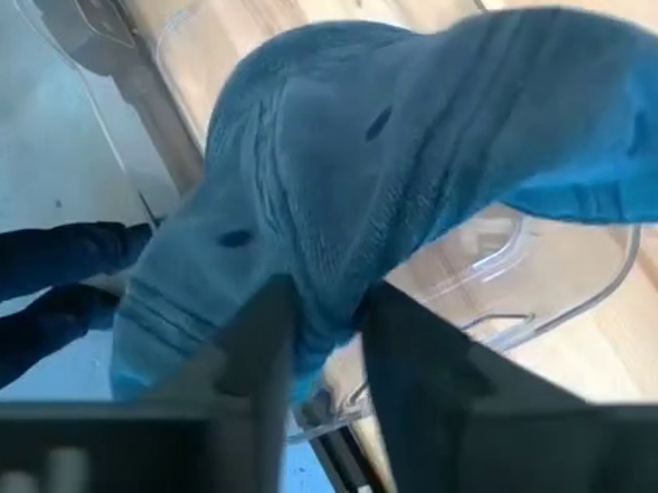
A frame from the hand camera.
- Would the gripper have to move left or right to meet the bin @ x=536, y=270?
- right
- What distance along the pointing axis separates the jaws from the bin @ x=536, y=270?
- 14.9 cm
